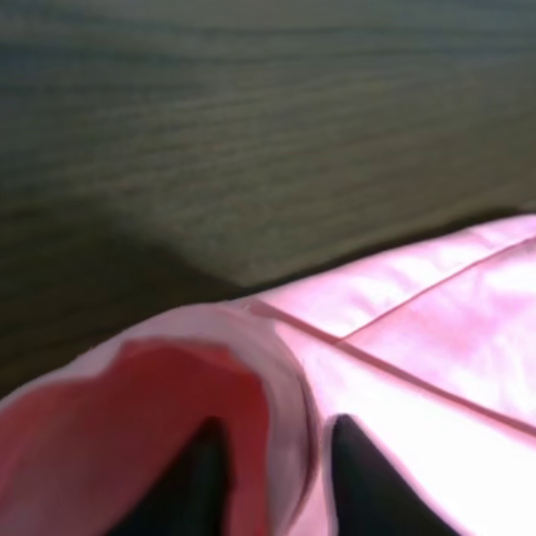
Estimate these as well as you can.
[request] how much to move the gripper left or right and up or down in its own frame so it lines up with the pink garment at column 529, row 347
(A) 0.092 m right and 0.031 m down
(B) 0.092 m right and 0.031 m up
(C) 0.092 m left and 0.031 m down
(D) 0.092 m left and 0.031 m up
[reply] A
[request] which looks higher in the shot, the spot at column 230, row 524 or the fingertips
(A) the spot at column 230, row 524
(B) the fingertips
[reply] B
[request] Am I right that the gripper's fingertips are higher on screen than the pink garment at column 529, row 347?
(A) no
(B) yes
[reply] A
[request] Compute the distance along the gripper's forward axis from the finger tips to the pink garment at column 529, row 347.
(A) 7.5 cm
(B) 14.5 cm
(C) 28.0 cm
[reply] A
